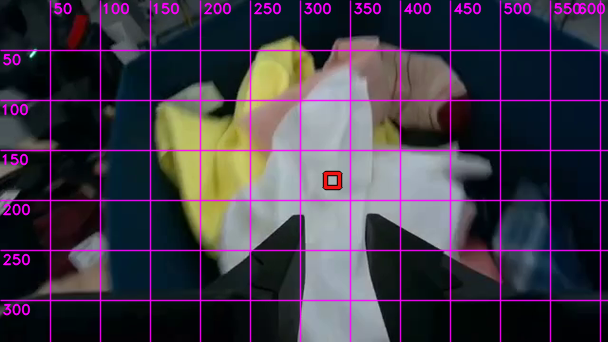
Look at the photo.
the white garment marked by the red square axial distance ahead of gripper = 0.099 m
